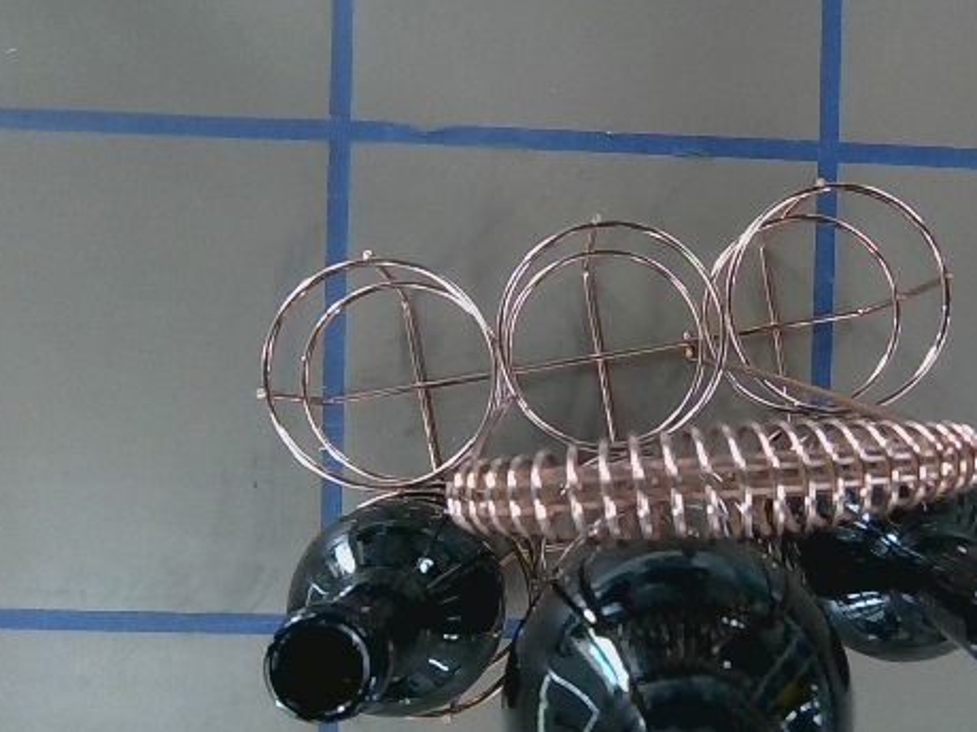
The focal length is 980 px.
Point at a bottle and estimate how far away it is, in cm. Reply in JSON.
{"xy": [389, 631], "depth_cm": 23.9}
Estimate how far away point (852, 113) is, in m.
0.480
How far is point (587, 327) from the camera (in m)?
0.477
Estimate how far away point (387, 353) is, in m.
0.474
